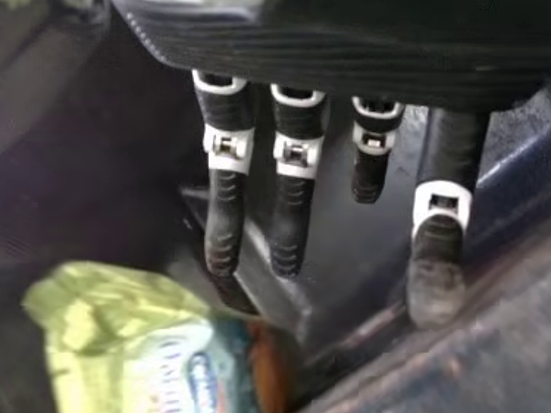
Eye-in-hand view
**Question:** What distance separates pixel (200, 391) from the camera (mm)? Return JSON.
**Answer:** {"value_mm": 115}

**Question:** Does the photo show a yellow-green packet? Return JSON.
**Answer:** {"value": true}

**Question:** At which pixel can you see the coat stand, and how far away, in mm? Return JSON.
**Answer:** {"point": null, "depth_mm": null}

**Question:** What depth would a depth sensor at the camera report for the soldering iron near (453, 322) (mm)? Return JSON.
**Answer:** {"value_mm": null}

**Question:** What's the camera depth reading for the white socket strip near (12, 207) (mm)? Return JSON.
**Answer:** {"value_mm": null}

